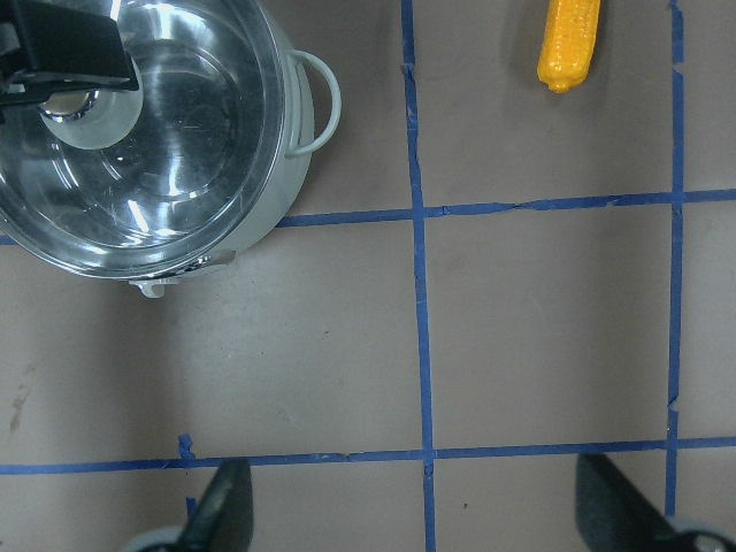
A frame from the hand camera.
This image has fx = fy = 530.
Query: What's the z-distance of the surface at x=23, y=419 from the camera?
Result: 0.542 metres or so.
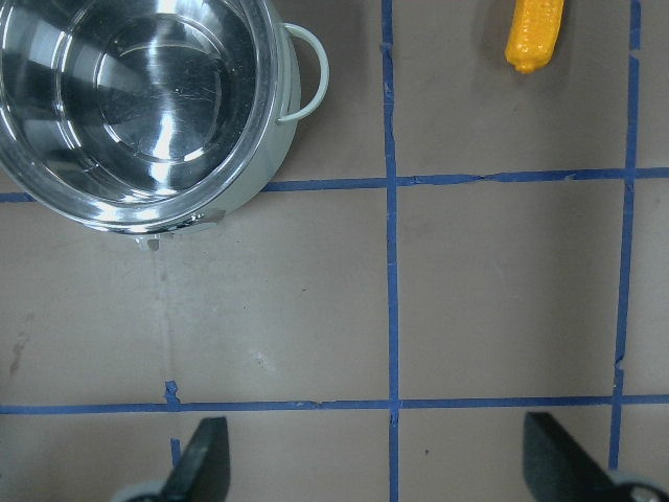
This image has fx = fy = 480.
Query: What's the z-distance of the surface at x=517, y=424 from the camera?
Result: 0.521 metres or so.
